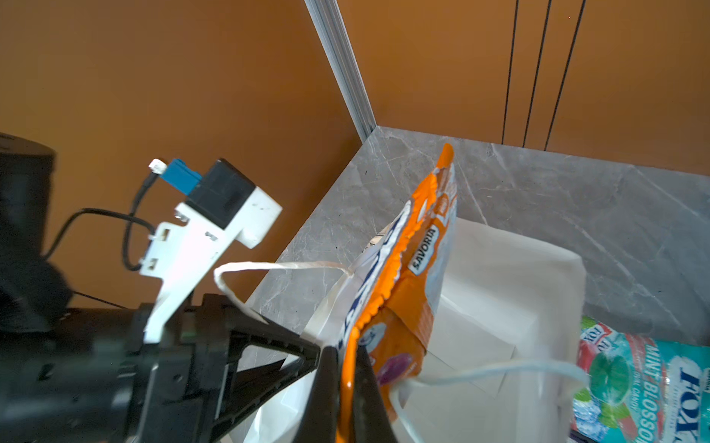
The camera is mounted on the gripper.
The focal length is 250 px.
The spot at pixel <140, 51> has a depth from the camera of 34 cm.
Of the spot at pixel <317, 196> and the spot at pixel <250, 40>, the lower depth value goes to the spot at pixel <250, 40>.
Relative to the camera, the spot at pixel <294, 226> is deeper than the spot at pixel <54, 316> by 54 cm.
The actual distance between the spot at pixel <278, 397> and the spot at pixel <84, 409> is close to 11 cm.
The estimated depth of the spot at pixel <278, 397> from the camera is 19 cm.
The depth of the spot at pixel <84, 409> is 11 cm.
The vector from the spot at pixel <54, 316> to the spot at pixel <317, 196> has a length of 58 cm.
